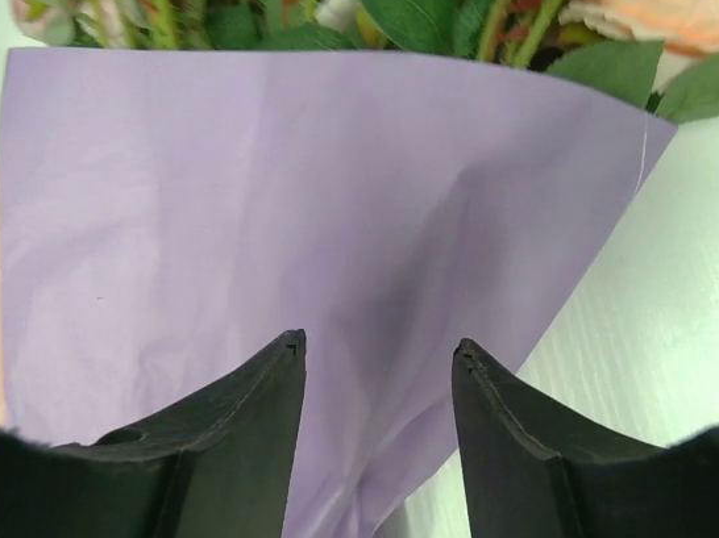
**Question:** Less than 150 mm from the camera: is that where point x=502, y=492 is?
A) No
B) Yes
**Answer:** B) Yes

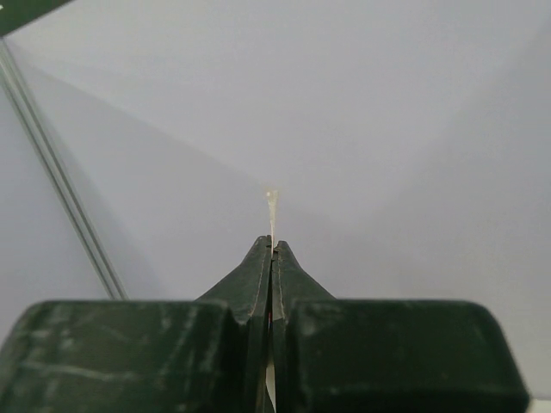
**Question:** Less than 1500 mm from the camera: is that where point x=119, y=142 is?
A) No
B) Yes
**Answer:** B) Yes

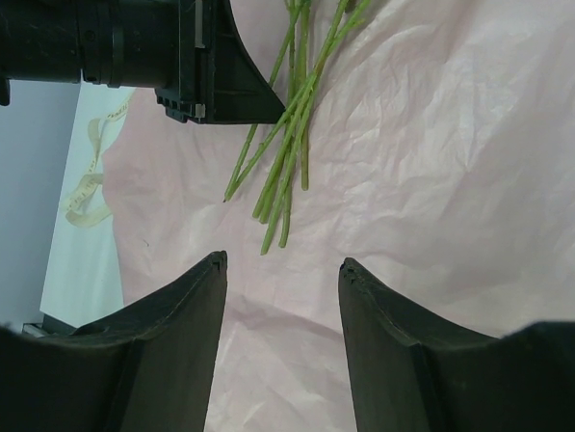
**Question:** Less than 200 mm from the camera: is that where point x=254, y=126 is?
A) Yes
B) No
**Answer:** B) No

